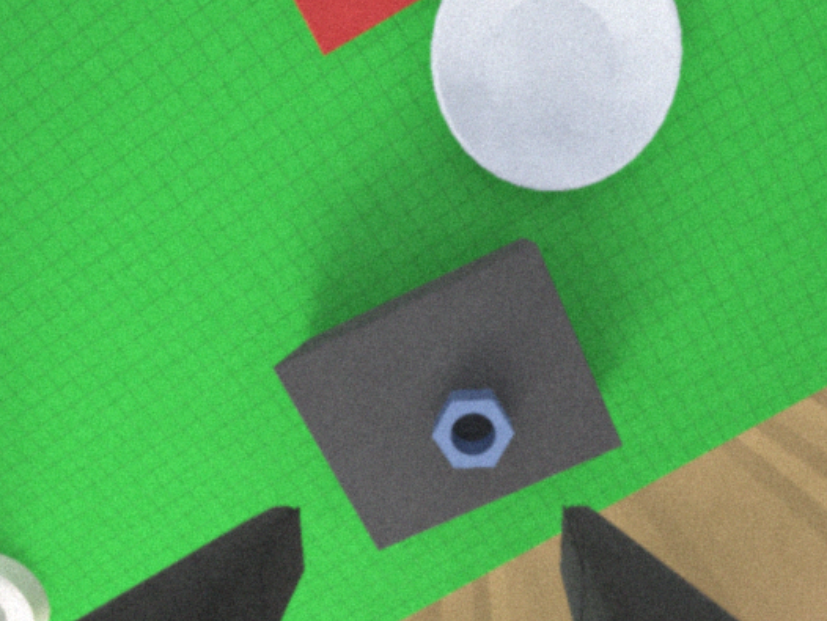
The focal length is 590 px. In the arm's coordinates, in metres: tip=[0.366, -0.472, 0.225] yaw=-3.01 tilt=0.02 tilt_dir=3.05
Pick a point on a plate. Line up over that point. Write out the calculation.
Plate: pixel (555, 60)
Going straight down, the gripper lands at: (447, 354)
Offset right in the picture ~ 0.066 m
Offset up in the picture ~ 0.166 m
Picture right, in the arm's axes = (cos(yaw), sin(yaw)) = (cos(-3.01), sin(-3.01)) = (-0.991, -0.131)
Picture up, in the arm's axes = (-sin(yaw), cos(yaw)) = (0.131, -0.991)
Move = offset right * picture right + offset up * picture up = 0.066 * (-0.991, -0.131) + 0.166 * (0.131, -0.991) = (-0.044, -0.173) m
Goal = tip + move = (0.366, -0.472) + (-0.044, -0.173) = (0.322, -0.645) m
Distance to move = sqrt((-0.044)**2 + (-0.173)**2) = 0.179 m
Lined up before the move (within 0.02 m)? 0.179 >= 0.02, so no
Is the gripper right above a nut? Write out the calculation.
Nut: pixel (478, 448)
Going straight down, the gripper lands at: (447, 354)
Offset right in the picture ~ 0.016 m
Offset up in the picture ~ -0.053 m
Picture right, in the arm's axes = (cos(yaw), sin(yaw)) = (cos(-3.01), sin(-3.01)) = (-0.991, -0.131)
Picture up, in the arm's axes = (-sin(yaw), cos(yaw)) = (0.131, -0.991)
Move = offset right * picture right + offset up * picture up = 0.016 * (-0.991, -0.131) + (-0.053) * (0.131, -0.991) = (-0.023, 0.050) m
Goal = tip + move = (0.366, -0.472) + (-0.023, 0.050) = (0.343, -0.422) m
Distance to move = sqrt((-0.023)**2 + 0.050**2) = 0.055 m
Lined up (within 0.02 m)? 0.055 >= 0.02, so no
